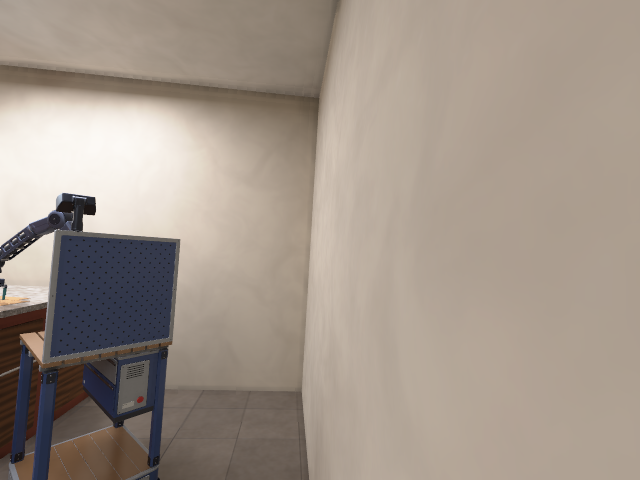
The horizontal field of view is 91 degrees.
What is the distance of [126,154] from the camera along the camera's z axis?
306.0 cm

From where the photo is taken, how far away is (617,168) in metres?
0.200

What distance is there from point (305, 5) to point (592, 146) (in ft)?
7.783

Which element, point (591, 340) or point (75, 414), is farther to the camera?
point (75, 414)

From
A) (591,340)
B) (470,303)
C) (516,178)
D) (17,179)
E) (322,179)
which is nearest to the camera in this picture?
(591,340)

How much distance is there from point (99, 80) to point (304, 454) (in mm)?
3769

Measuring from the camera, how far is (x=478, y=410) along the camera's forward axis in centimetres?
32.5

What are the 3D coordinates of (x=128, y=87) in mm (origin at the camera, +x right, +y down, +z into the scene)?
(-1885, -1501, 3087)

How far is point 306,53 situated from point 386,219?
2.391 meters

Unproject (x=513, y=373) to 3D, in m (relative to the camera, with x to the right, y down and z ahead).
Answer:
(0.172, 0.119, 0.279)

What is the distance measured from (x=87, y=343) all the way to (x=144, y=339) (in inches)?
10.00

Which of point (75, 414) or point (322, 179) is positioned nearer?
point (322, 179)

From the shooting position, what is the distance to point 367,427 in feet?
2.390

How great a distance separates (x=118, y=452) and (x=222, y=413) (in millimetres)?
907

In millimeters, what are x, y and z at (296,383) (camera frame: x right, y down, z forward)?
(-235, 1432, 3131)

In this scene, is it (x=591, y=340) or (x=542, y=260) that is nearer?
(x=591, y=340)

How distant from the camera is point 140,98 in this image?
10.150ft

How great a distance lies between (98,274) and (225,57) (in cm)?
209.0

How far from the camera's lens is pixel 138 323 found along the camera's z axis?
1641 mm

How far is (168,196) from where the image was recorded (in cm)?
308.3

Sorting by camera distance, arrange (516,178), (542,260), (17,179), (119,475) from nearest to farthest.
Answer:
1. (542,260)
2. (516,178)
3. (119,475)
4. (17,179)

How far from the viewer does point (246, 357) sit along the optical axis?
3.094m

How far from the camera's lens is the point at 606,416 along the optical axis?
0.198 metres
